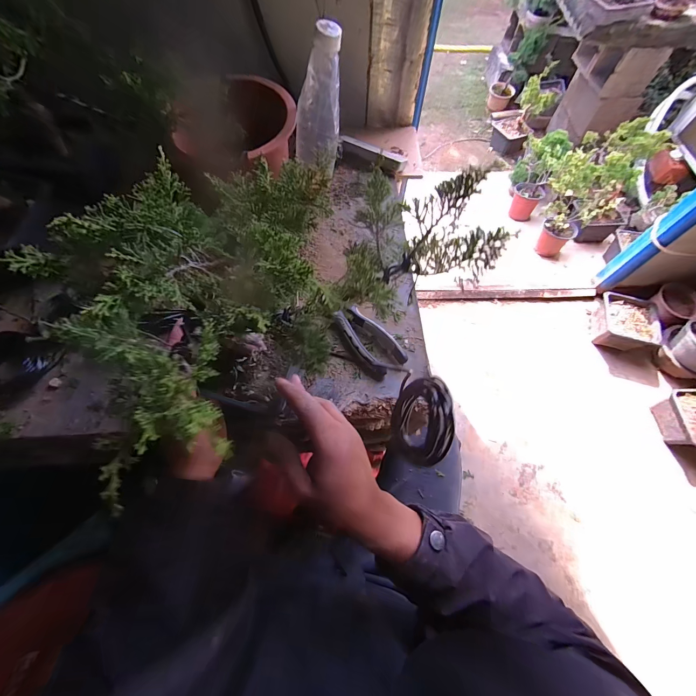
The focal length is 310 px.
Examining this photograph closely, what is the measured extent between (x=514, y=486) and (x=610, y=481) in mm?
490

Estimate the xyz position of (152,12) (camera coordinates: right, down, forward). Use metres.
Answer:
(-0.298, -0.512, 0.473)

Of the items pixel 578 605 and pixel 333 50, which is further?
pixel 578 605

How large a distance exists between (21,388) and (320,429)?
1.294ft

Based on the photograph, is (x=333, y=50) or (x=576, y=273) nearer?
(x=333, y=50)

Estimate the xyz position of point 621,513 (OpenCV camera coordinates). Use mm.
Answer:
(974, 588, 1104)

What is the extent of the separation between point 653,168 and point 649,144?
1.404 feet

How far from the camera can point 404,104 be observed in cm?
60.9

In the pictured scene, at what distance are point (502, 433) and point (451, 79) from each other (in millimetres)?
2387

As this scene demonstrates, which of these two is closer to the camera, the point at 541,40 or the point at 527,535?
the point at 527,535

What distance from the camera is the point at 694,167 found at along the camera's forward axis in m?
1.357

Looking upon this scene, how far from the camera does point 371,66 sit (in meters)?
0.564

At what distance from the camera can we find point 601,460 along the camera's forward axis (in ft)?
3.649

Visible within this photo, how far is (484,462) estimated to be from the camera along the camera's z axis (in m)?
0.912

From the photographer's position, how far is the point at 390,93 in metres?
0.599

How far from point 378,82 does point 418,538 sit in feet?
2.427

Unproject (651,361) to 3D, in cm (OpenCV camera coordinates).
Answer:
(105.4, 4.8, 107.9)

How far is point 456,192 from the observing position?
5.301 ft

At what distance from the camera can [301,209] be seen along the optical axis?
0.744 feet

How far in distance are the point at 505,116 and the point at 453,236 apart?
1084mm

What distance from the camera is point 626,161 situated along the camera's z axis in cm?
122.1

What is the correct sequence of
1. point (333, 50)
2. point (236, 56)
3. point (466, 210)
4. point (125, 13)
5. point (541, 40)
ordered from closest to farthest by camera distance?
point (333, 50) → point (125, 13) → point (236, 56) → point (466, 210) → point (541, 40)

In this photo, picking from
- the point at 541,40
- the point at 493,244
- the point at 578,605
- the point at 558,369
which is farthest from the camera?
the point at 541,40
